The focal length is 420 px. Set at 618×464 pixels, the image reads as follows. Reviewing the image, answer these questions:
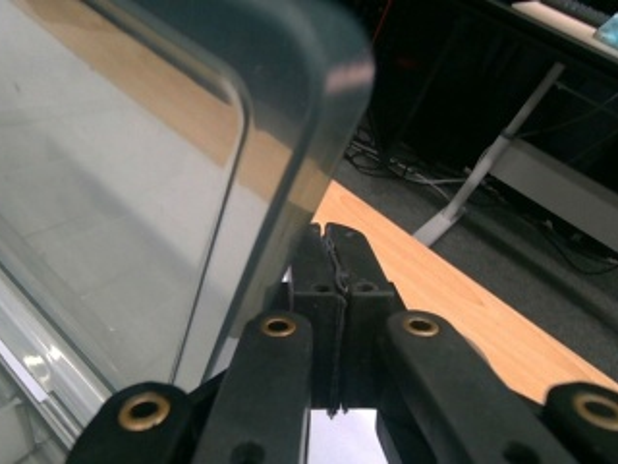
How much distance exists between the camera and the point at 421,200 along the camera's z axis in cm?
168.8

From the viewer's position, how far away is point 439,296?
0.308 m

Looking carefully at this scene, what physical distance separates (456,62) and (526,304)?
2.681 ft

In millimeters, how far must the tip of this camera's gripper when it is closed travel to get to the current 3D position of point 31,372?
98

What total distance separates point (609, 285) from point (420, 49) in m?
1.167

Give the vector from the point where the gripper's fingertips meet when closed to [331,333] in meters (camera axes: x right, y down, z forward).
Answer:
(0.001, 0.013, -0.033)

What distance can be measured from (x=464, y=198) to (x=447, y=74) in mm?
427

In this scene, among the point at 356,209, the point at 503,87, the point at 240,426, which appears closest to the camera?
the point at 240,426

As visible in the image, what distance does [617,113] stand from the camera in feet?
4.447

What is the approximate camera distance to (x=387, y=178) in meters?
1.720

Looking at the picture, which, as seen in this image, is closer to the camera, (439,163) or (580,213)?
(580,213)

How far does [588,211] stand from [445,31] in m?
0.727

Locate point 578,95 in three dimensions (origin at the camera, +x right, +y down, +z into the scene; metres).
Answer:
(0.822, -0.417, 1.322)

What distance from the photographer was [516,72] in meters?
1.470

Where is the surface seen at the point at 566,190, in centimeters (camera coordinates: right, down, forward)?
(82.4, -13.3, 138.4)

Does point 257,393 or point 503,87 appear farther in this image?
point 503,87

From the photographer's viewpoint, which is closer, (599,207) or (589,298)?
(599,207)

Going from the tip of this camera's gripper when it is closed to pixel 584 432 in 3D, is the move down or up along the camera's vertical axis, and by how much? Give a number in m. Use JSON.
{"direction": "down", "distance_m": 0.017}

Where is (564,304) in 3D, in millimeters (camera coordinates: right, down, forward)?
(881, 250, 1491)

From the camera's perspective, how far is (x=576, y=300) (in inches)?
60.36

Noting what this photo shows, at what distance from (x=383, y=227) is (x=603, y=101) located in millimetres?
1382

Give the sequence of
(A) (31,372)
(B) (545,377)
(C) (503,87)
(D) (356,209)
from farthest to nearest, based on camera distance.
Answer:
(C) (503,87) > (D) (356,209) > (B) (545,377) > (A) (31,372)

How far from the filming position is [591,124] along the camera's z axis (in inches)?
55.63

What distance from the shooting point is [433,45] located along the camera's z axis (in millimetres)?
1319

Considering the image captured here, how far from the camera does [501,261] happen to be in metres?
1.546

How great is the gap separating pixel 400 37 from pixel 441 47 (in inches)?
16.94

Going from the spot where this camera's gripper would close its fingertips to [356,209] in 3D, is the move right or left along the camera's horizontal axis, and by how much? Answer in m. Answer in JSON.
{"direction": "right", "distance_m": 0.036}
